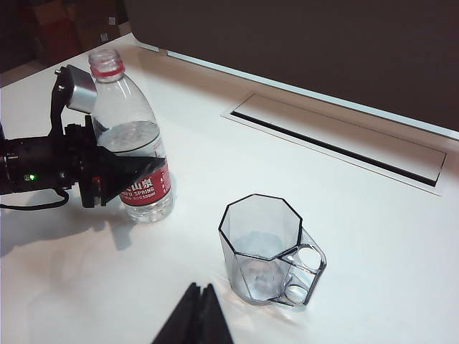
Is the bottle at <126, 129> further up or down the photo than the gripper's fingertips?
The bottle at <126, 129> is further up in the photo.
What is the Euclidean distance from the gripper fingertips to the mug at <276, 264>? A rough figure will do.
My estimate: 21 cm.
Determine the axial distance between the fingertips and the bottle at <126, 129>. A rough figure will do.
Estimated 27 cm.
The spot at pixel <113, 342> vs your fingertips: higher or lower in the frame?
The spot at pixel <113, 342> is lower in the frame.
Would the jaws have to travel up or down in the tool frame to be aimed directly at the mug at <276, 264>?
In the gripper frame, pointing straight at the mug at <276, 264> requires the gripper to move down.
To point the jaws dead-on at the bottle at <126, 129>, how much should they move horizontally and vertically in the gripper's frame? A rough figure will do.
It's 11 cm to the left and 7 cm down.
